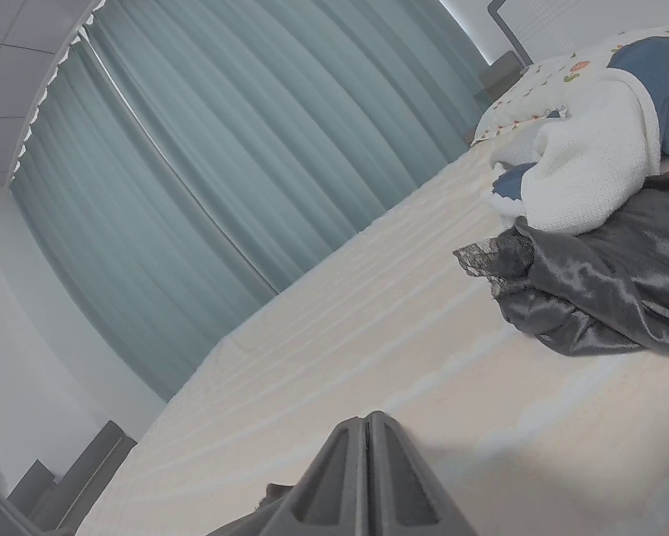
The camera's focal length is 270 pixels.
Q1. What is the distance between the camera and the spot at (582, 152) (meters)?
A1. about 0.131 m

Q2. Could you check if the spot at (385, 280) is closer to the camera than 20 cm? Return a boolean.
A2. false

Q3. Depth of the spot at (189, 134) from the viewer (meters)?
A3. about 1.328 m

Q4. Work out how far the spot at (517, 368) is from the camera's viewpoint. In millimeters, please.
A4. about 145 mm

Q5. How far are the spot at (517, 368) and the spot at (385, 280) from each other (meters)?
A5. about 0.300 m

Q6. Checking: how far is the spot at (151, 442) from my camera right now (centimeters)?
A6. about 65.9 cm

